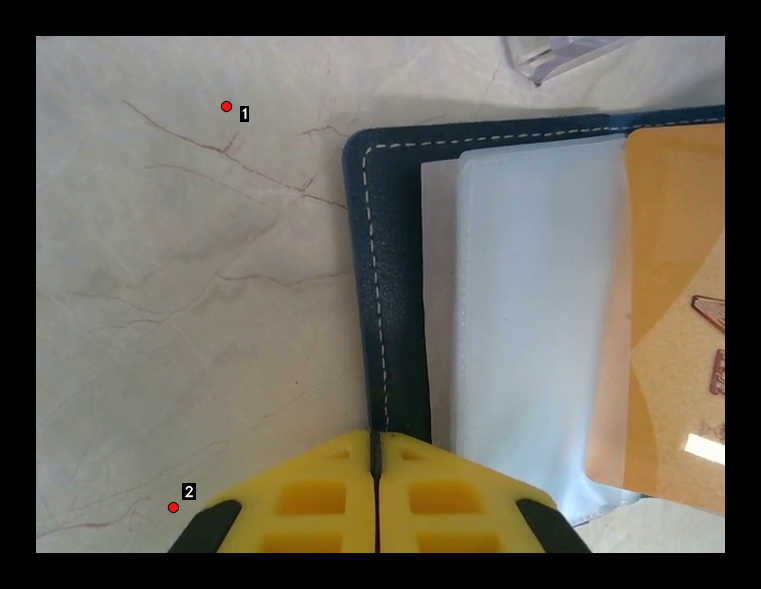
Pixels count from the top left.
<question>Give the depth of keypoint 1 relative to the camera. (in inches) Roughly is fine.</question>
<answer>3</answer>
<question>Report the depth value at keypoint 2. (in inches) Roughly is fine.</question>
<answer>3</answer>
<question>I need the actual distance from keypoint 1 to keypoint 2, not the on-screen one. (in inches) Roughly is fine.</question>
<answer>3</answer>
